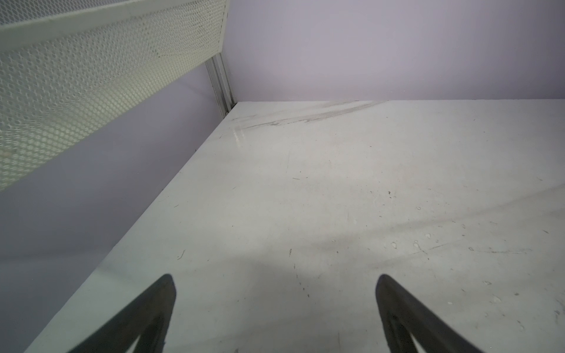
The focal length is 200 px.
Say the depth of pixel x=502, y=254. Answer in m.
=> 0.166
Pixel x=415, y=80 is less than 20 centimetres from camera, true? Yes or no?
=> No
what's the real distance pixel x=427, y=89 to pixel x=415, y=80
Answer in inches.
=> 1.1
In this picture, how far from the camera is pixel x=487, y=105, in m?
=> 0.313
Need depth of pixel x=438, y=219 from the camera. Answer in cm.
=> 19.5
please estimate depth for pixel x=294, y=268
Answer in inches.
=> 7.3
